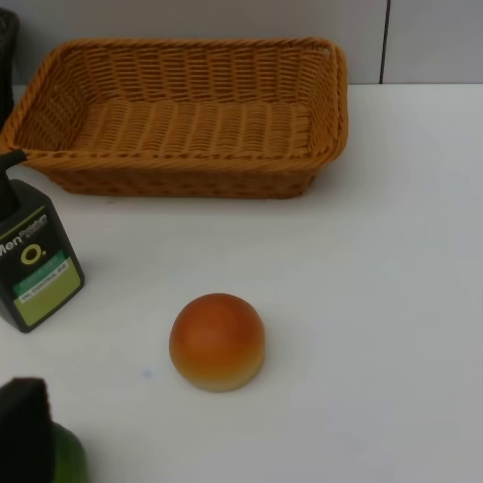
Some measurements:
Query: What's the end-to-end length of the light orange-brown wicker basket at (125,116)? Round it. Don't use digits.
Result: thirty centimetres
